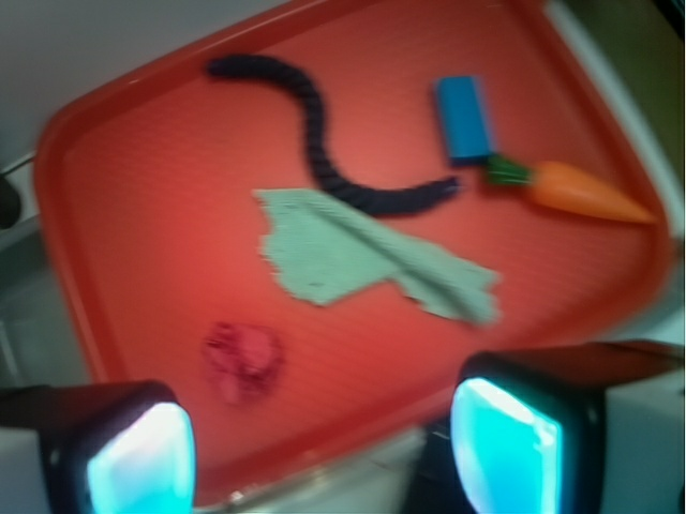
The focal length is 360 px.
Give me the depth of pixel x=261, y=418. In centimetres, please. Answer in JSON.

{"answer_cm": 22.8}

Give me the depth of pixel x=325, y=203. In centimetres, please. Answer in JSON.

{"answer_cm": 23.3}

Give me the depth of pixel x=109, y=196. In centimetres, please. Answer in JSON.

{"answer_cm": 24.4}

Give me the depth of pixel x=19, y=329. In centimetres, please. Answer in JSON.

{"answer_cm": 24.0}

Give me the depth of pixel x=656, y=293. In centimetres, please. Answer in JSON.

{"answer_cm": 21.7}

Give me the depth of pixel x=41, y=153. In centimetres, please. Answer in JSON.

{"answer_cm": 24.0}

